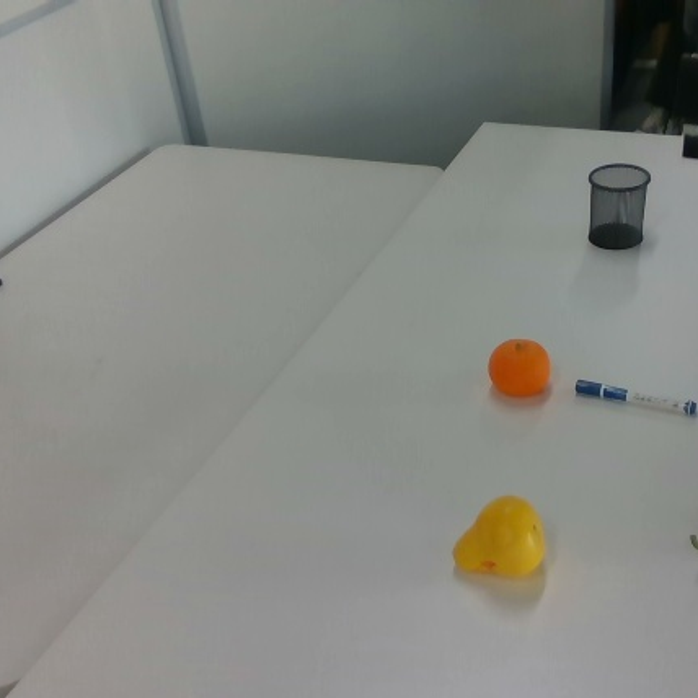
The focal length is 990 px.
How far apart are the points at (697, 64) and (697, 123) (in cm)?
5.8
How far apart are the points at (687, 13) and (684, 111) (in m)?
0.09
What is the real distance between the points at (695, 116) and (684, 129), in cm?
3.2
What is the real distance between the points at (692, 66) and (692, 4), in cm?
6.2
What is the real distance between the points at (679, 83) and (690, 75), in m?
0.01
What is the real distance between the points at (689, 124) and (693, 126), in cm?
0.5
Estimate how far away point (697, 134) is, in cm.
96.4
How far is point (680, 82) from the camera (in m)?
0.93
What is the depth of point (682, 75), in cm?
93.1
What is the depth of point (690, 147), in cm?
97.5
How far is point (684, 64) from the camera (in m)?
0.93
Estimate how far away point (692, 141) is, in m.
0.97
